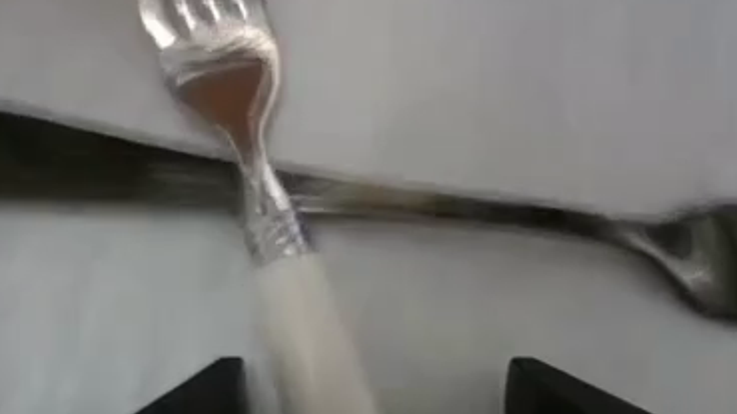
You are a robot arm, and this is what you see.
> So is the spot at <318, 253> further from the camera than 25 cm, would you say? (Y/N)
N
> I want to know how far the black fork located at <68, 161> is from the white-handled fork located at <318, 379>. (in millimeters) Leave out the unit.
65
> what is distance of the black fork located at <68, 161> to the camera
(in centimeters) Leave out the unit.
12.3
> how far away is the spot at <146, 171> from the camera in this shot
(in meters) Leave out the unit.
0.124
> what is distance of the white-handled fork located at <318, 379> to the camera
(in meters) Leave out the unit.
0.114
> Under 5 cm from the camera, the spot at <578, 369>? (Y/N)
N
